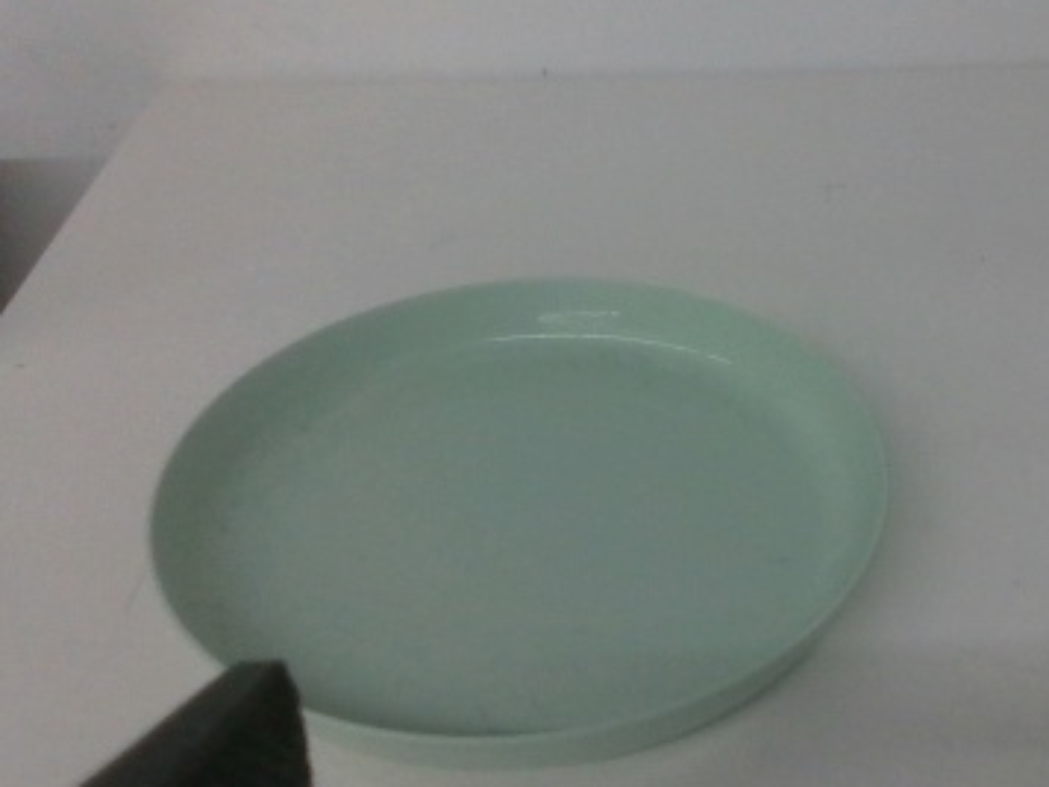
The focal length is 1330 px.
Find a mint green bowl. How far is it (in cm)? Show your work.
Pixel: (524, 509)
Edges: (151, 522), (882, 522)
Size in the image = 882 − 151 = 731 px
True size ≈ 17.6 cm
Distance from the camera = focal length × true size ÷ size in the image = 1330 × 17.6 ÷ 731 = 32.0 cm
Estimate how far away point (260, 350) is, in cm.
41.9
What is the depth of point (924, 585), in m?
0.320
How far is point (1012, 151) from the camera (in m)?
0.530
